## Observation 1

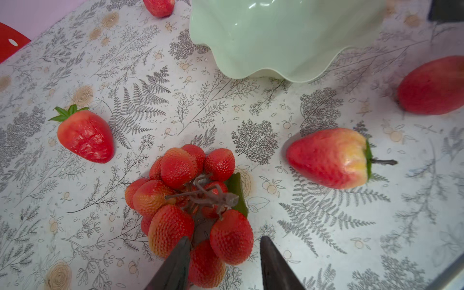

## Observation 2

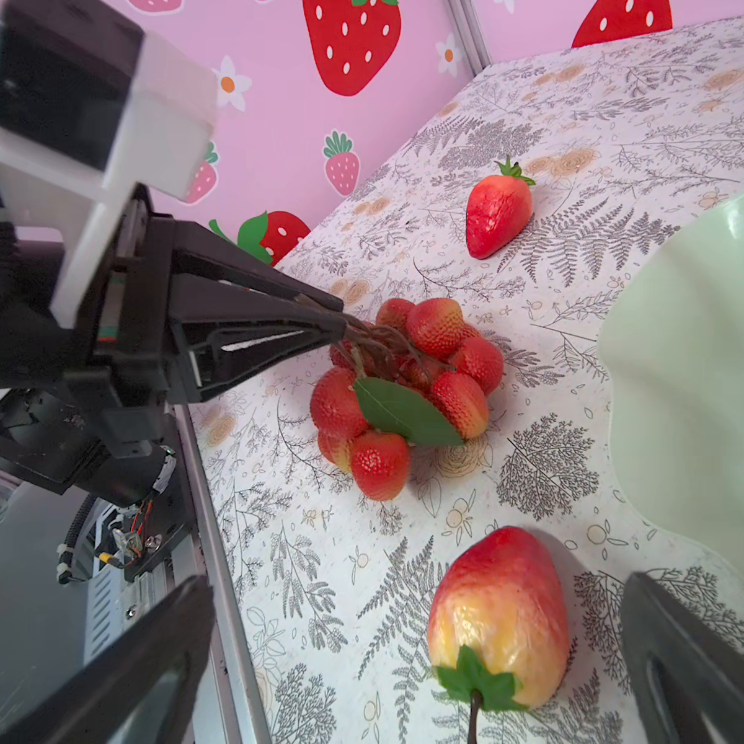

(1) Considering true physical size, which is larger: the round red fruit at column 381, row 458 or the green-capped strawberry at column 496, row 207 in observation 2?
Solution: the green-capped strawberry
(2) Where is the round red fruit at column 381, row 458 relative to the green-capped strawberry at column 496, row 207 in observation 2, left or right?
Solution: left
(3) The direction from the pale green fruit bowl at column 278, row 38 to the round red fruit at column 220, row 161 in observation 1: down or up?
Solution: down
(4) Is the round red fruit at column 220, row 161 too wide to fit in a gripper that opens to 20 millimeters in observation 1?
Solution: yes
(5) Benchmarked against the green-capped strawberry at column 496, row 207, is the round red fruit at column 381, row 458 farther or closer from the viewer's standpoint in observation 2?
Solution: closer
